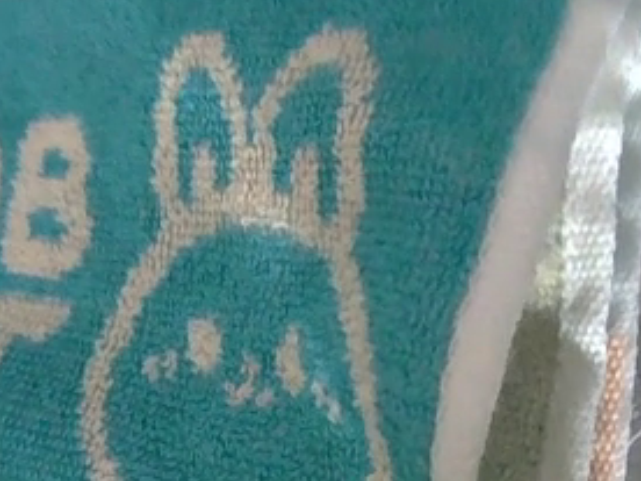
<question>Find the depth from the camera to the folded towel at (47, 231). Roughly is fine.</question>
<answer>Around 13 cm.</answer>
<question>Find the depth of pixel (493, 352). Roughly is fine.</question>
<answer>Around 9 cm.</answer>
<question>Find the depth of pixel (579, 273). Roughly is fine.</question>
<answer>Around 11 cm.</answer>
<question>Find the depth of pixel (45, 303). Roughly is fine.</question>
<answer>Around 13 cm.</answer>
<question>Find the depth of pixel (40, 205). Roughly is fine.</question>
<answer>Around 14 cm.</answer>
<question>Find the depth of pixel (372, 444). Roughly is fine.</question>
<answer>Around 10 cm.</answer>
